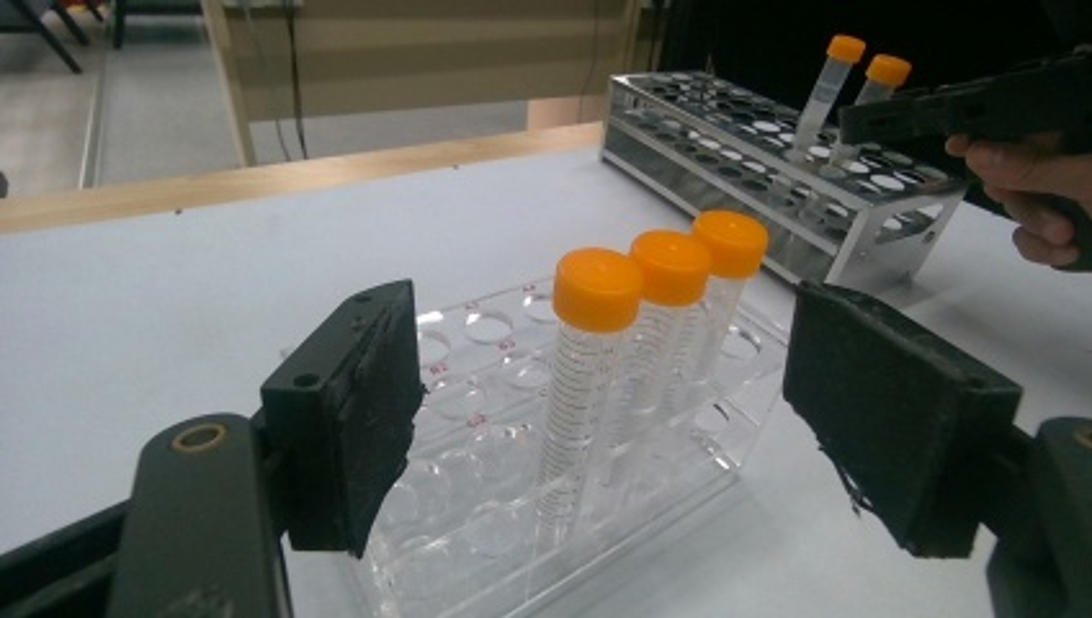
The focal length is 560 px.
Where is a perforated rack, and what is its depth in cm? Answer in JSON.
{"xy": [853, 215], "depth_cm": 30.9}
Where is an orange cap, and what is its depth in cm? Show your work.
Location: (596, 281)
Opposite edges: (555, 289), (640, 289)
Size in pixels = 640 − 555 = 85 px
Actual size ≈ 1.9 cm
Depth = focal length × actual size / size in pixels = 560 × 1.9 / 85 = 12.5 cm
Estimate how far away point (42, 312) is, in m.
0.28
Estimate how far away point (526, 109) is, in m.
2.68
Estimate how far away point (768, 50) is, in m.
1.34
